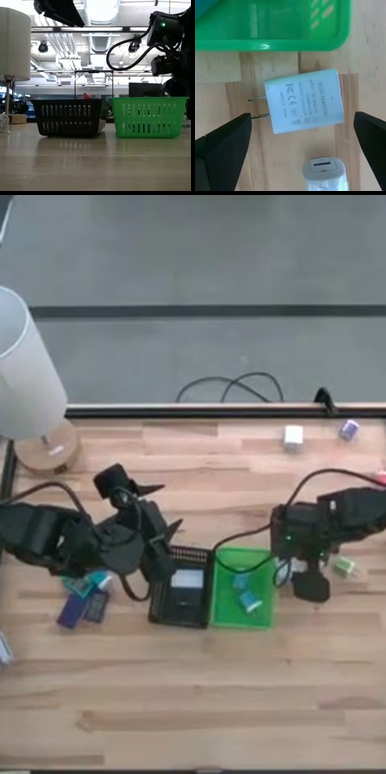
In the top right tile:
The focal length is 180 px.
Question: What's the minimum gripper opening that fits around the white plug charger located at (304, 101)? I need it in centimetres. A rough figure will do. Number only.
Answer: 5

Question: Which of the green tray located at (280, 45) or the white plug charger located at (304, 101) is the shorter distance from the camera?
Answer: green tray

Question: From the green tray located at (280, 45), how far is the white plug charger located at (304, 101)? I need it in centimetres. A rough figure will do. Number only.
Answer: 5

